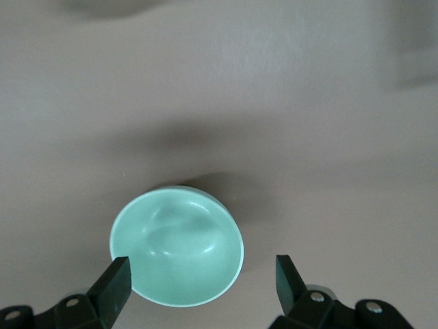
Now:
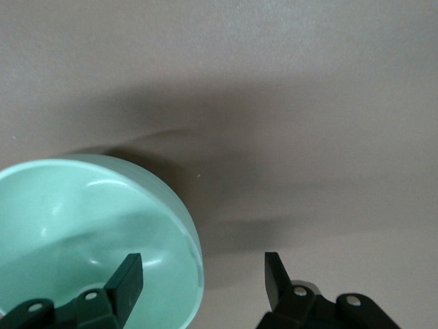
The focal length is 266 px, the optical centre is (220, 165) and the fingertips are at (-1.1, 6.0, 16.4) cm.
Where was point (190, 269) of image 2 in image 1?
[235, 251]
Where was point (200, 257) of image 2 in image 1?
[242, 242]
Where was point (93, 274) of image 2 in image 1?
[165, 260]
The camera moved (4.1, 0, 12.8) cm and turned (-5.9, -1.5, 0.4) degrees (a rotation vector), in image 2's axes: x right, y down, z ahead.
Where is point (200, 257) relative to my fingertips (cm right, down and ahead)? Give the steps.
Match in image 1: (242, 242)
Lens distortion: small
Corrected for the turn = (242, 242) rotated by (5.9, 1.5, -0.4) degrees = (249, 213)
Parallax in x = 249 - 200 = 49 px
Pixels from centre = 249 - 220 = 29 px
Depth = (focal length × move right - pixels from centre × move ahead) / parallax = (266 × 4.1 - 29 × 12.8) / 49 = (1090.6 - 371.2) / 49 = 719.4 / 49 = 14.7 cm
Right of the camera = (x - centre x) × depth / focal length = (200 - 220) × 14.7 / 266 = -1.1 cm
Down from the camera = (y - centre y) × depth / focal length = (257 - 165) × 14.7 / 266 = 5.1 cm
Offset = (right, down, depth) - fingertips = (-1.1, 5.1, 14.7) - (-1.1, 6.0, 16.4) = (0.0, -0.9, -1.7) cm
If I closed now, would that point be between the fingertips? maybe
